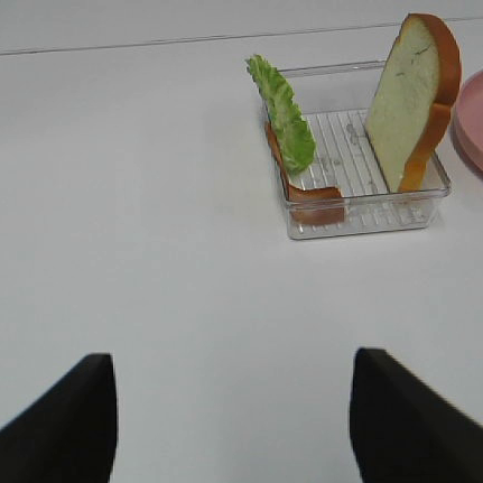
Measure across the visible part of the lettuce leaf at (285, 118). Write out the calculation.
Physical span ≈ 10.9 cm
Edge pixels: (262, 57), (305, 168)
Span in pixels = sqrt((305 - 262)^2 + (168 - 57)^2) = 119 px
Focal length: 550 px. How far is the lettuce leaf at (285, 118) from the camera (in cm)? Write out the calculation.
Depth = focal length * physical span / span in pixels = 550 * 10.9 / 119 = 50.4 cm
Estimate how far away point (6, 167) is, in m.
0.55
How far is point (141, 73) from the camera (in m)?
0.65
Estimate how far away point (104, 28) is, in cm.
72.1
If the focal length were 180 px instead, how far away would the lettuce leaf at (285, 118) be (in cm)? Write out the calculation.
Depth = focal length * physical span / span in pixels = 180 * 10.9 / 119 = 16.5 cm
